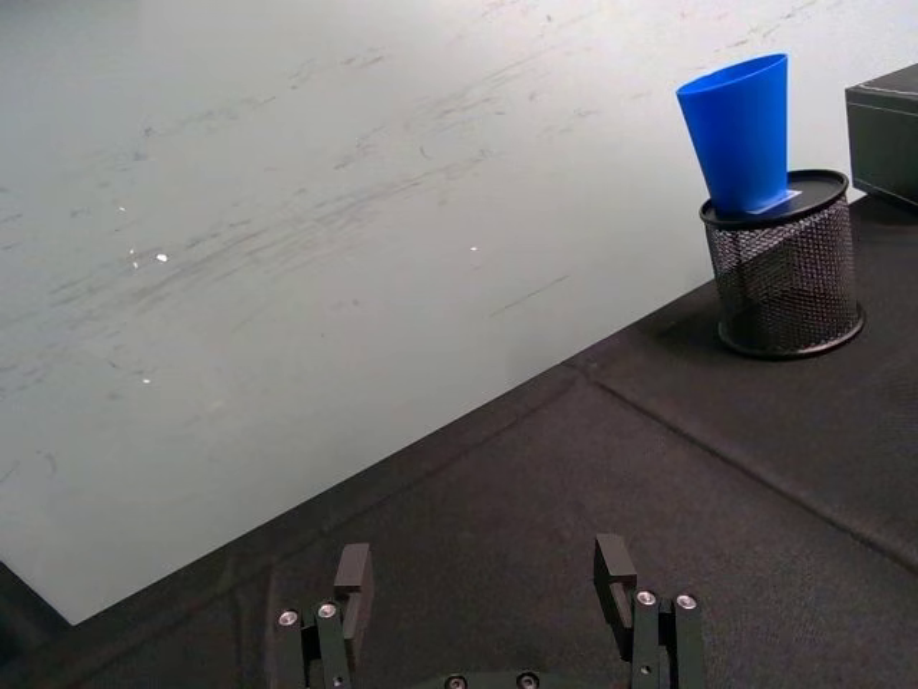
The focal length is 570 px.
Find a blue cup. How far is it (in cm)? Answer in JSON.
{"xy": [735, 108], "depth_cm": 32.5}
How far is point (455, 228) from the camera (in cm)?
68.0
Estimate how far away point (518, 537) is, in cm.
31.7
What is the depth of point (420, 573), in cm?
32.0
